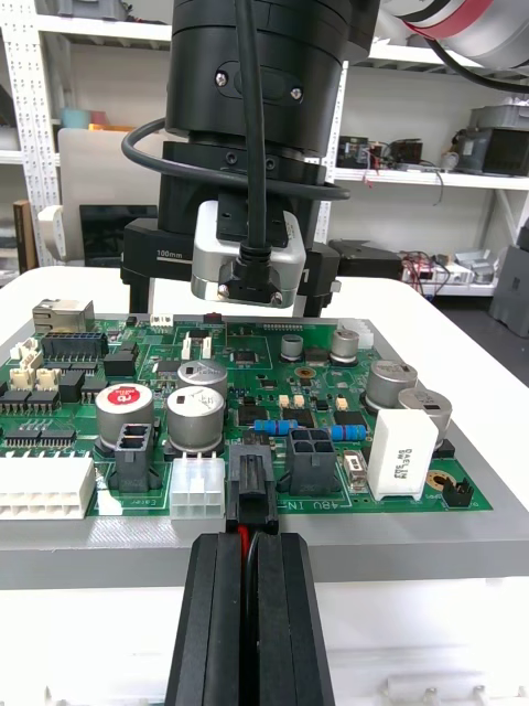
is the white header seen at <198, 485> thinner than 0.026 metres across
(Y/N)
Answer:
Y.
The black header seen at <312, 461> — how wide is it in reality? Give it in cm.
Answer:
Roughly 1.4 centimetres.
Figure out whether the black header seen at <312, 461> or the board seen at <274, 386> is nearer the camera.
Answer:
The black header.
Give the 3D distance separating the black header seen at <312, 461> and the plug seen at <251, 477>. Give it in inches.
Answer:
Roughly 0.7 inches.
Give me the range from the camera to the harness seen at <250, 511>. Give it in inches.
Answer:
Roughly 4.2 inches.
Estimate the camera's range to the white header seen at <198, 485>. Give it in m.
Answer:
Roughly 0.111 metres.
